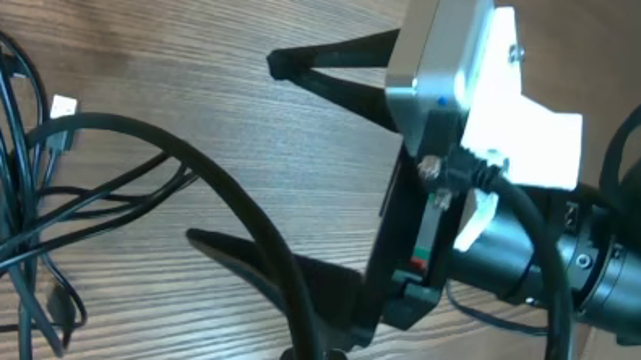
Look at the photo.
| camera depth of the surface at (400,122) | 15.3 centimeters |
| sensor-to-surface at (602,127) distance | 70.8 centimeters |
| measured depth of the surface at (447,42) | 14.5 centimeters |
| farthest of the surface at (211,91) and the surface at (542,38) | The surface at (542,38) |
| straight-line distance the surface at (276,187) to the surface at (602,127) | 52.4 centimeters |
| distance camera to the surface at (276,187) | 39.4 centimeters |
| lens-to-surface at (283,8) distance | 35.4 centimeters |
